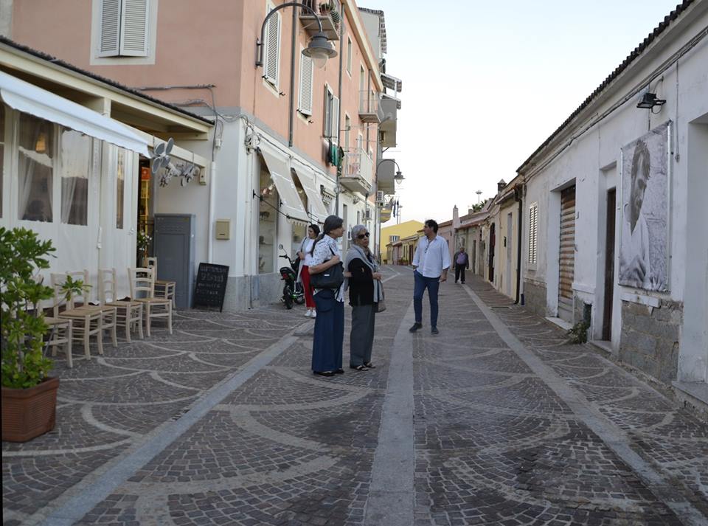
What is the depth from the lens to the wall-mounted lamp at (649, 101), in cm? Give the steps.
Edge pixels: (639, 99), (665, 102)
Actual size parallel to the image plane ≈ 26.8 cm
Size in pixels = sqrt((665 - 639)^2 + (102 - 99)^2) = 26 px
Focal length ≈ 600 px
Distance = focal length * actual size / size in pixels = 600 * 26.8 / 26 = 618.5 cm
